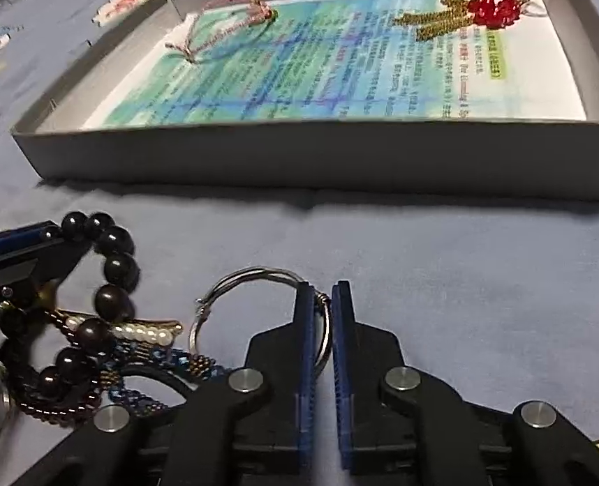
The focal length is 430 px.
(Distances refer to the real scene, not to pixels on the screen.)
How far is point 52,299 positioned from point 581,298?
204mm

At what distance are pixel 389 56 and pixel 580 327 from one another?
0.163 metres

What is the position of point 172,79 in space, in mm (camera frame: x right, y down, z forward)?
(-82, -101, 250)

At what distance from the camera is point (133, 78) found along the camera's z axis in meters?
0.267

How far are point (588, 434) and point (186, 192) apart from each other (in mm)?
171

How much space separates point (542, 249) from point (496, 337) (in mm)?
33

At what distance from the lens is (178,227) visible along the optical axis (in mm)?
170

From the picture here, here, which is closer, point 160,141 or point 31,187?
point 160,141

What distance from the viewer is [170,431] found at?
76 mm

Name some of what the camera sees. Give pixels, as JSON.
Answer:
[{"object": "thin silver hoop", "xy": [253, 293]}]

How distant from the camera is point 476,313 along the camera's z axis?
11.4 cm

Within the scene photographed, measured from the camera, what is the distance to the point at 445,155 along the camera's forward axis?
0.125m

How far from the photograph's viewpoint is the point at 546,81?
0.530ft

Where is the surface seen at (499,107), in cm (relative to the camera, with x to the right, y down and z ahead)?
(8.5, -5.6, 16.1)

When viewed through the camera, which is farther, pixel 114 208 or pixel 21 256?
pixel 114 208

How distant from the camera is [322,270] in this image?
139 mm

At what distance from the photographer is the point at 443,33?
0.206 metres
